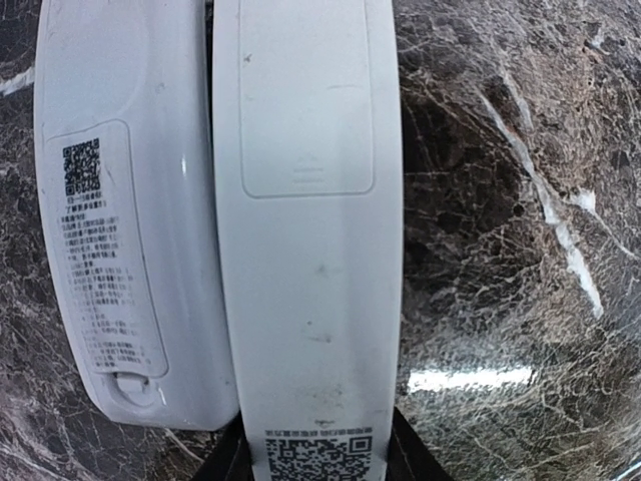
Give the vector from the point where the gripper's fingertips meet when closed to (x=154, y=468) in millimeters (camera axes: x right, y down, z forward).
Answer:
(-63, 33, 10)

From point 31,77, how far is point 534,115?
15.4cm

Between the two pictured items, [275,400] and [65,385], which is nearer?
[275,400]

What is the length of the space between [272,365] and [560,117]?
0.101 m

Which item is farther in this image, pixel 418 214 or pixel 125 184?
pixel 418 214

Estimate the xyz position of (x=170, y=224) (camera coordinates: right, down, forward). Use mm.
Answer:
(-27, -3, 63)

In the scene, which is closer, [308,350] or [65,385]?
[308,350]

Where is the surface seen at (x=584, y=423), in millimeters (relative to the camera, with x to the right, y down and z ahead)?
(112, 75, 96)

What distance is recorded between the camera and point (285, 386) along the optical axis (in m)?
0.068

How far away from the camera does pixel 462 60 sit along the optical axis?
0.075 m

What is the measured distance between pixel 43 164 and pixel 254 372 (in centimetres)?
6.7

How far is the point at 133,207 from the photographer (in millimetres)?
62

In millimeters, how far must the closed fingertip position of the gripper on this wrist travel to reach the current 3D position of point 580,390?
98

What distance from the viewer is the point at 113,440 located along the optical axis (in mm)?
101

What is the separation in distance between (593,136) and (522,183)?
1.31 inches

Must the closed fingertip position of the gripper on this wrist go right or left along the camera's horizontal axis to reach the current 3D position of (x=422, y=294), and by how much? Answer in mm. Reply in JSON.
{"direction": "right", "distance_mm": 27}

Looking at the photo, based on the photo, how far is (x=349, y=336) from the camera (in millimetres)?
66

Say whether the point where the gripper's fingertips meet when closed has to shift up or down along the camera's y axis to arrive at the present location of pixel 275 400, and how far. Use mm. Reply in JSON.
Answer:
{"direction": "up", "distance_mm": 20}

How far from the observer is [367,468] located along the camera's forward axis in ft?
0.241

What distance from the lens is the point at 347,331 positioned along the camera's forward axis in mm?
65

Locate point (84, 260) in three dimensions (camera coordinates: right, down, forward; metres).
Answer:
(-0.050, 0.004, 0.064)

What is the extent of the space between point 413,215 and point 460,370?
0.049 meters

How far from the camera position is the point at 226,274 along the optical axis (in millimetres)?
64

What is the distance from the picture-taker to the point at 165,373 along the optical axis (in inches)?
2.71
